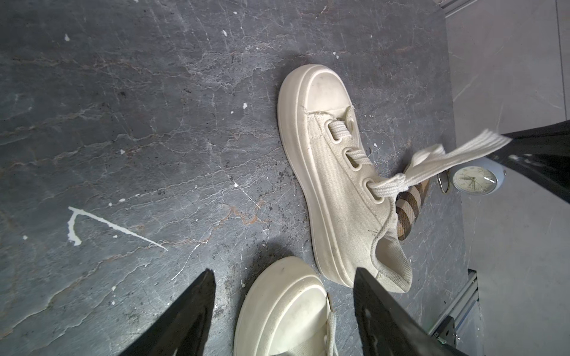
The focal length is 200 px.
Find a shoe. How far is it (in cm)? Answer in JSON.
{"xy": [286, 319], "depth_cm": 16.8}
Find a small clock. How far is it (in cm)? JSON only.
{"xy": [478, 177], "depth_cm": 42.9}
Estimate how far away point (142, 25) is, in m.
0.163
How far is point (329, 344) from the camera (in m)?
0.178
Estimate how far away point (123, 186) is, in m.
0.151
